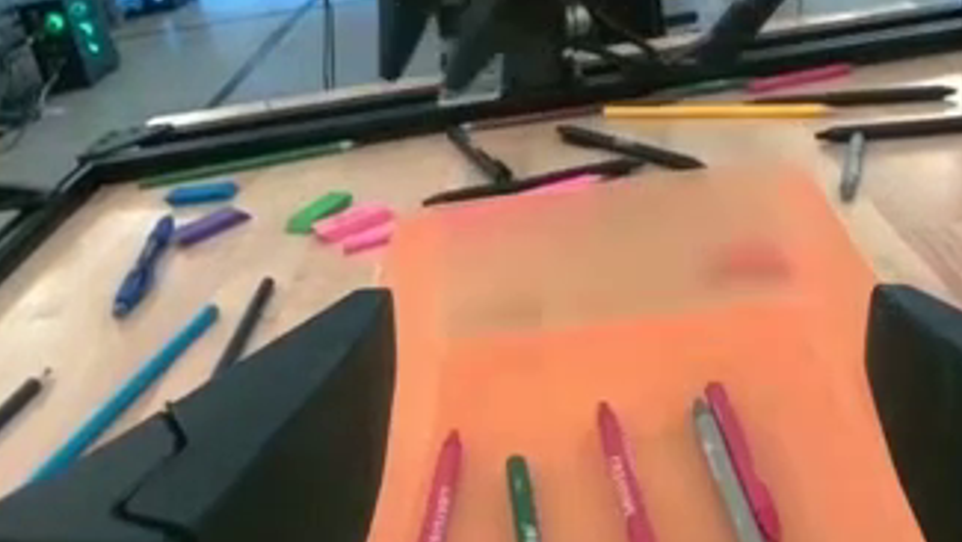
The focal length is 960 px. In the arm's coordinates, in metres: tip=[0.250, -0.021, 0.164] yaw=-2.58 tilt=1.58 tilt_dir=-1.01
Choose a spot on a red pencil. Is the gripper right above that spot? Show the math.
Red pencil: at (617, 454)
Spot straight below the gripper: below the image
Gap right in the image ≈ -0.011 m
Gap up in the image ≈ 0.209 m
Image right, in the arm's axes = (cos(yaw), sin(yaw)) = (cos(-2.58), sin(-2.58)) = (-0.846, -0.533)
Image up, in the arm's axes = (-sin(yaw), cos(yaw)) = (0.533, -0.846)
Move = gap right × image right + gap up × image up = -0.011 × (-0.846, -0.533) + 0.209 × (0.533, -0.846) = (0.121, -0.171) m
Goal = tip + move = (0.250, -0.021) + (0.121, -0.171) = (0.371, -0.192) m
Distance to move = √(0.121² + (-0.171)²) = 0.209 m
Lined up (within 0.02 m)? 0.209 ≥ 0.02, so no
